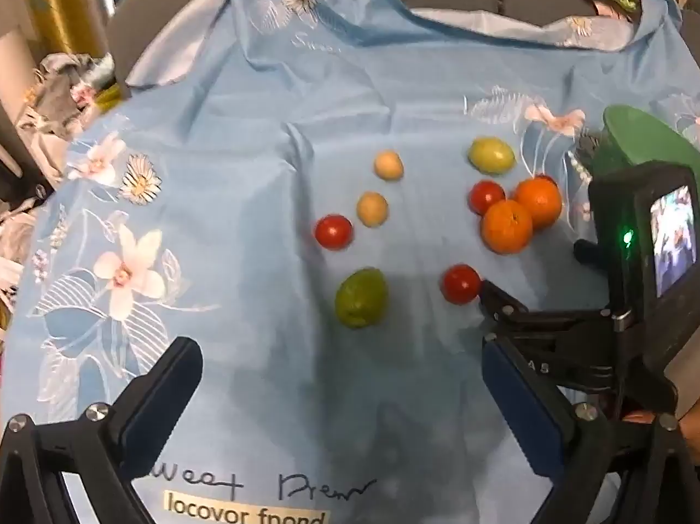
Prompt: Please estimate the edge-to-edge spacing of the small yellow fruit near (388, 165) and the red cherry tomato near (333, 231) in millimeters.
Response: 63 mm.

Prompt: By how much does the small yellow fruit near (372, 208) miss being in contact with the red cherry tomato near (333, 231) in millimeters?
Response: 15 mm.

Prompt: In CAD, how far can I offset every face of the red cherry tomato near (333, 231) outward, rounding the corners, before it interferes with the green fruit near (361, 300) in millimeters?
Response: 33 mm.

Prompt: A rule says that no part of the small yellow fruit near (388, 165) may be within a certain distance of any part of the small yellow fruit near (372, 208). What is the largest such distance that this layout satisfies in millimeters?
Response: 32 mm.

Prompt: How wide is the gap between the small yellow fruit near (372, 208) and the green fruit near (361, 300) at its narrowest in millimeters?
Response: 52 mm.

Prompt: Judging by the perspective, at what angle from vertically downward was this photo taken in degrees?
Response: 35 deg.

